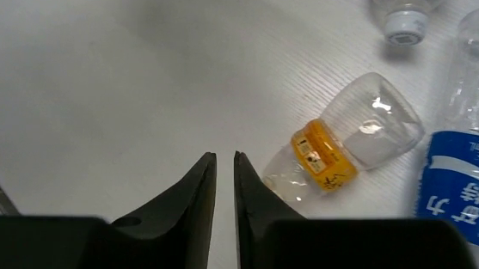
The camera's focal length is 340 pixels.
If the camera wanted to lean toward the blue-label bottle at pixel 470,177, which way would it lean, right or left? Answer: Right.
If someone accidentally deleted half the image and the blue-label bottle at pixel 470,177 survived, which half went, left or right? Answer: Left.
